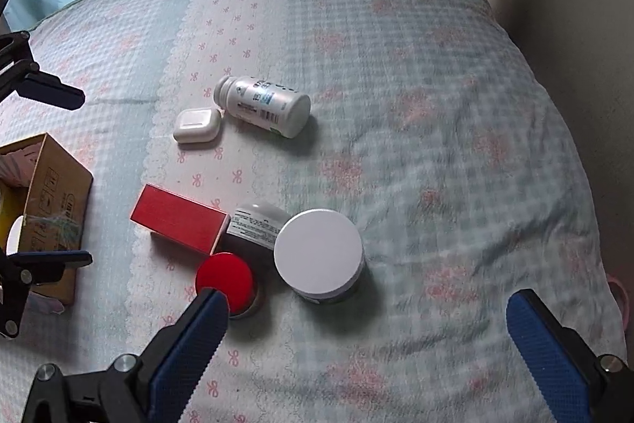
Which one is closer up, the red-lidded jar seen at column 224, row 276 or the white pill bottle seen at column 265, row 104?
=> Pretty sure it's the red-lidded jar.
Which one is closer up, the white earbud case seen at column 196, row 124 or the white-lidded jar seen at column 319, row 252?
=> Pretty sure it's the white-lidded jar.
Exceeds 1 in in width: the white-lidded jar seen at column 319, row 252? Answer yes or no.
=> Yes
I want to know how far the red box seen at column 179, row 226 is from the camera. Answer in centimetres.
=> It's about 26.3 cm away.
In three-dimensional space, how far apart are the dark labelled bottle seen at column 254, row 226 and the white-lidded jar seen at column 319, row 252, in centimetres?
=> My estimate is 6.0 cm.
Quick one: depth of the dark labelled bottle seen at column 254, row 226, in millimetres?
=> It's 257 mm away.
